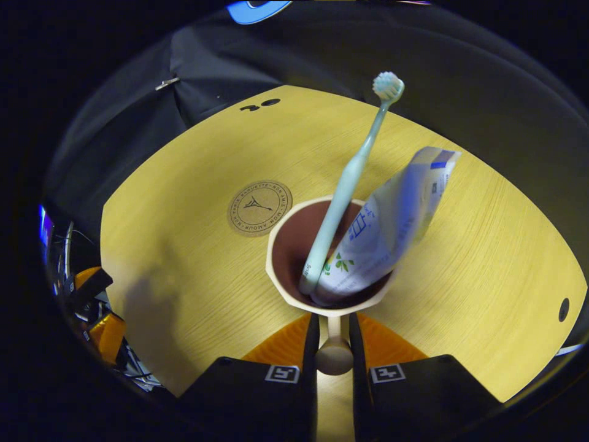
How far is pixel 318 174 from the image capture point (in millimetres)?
258

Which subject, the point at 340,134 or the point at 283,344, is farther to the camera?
the point at 340,134

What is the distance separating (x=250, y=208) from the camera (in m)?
0.254

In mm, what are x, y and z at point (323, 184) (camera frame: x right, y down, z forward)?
(36, -53, 246)

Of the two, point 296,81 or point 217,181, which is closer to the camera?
point 217,181

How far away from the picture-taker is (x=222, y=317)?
0.598 feet

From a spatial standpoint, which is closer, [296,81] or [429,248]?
[429,248]

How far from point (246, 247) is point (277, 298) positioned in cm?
7.6

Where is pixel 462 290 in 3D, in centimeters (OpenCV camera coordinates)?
(16.2, 8.0, 13.0)

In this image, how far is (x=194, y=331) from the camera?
0.586 feet

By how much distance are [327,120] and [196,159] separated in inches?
11.34

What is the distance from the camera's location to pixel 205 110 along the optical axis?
720mm

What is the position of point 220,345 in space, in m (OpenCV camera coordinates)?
(-0.091, 0.151, 0.164)

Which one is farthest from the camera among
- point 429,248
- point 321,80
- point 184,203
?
point 321,80

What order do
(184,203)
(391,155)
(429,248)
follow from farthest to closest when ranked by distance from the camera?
(184,203), (391,155), (429,248)

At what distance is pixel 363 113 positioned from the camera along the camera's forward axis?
1.069 feet

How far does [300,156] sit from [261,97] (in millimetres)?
429

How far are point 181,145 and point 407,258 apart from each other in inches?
22.93

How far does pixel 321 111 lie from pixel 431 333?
467 mm

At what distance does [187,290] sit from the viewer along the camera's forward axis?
21.1cm

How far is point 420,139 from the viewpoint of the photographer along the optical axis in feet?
0.834

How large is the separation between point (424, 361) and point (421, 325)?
105 millimetres

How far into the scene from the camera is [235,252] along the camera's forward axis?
0.728 feet
